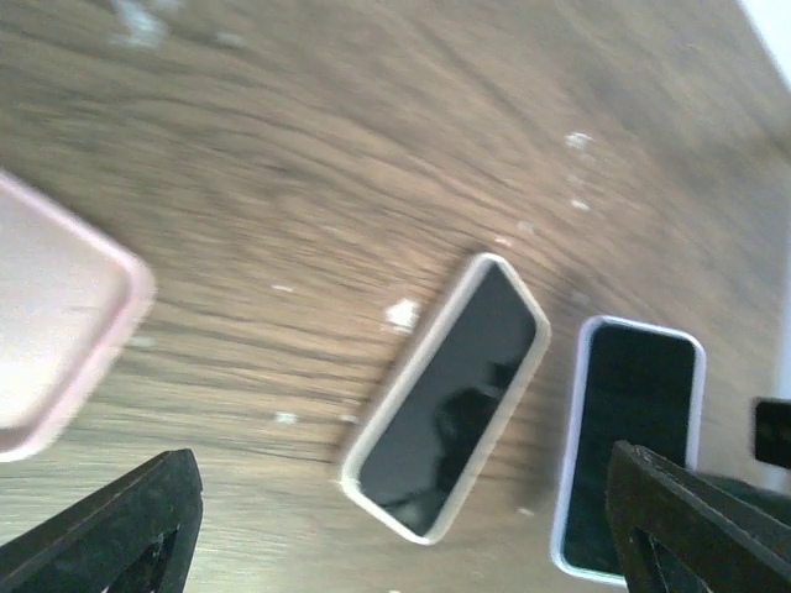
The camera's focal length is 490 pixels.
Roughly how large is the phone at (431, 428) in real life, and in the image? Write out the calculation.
Physical size ≈ 15.5 cm
Edges: (379, 520), (518, 277)
Apparent size = √((518 − 379)² + (520 − 277)²) = 280 px
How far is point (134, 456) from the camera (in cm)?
17.7
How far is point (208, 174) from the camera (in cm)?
19.1
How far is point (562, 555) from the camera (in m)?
0.283
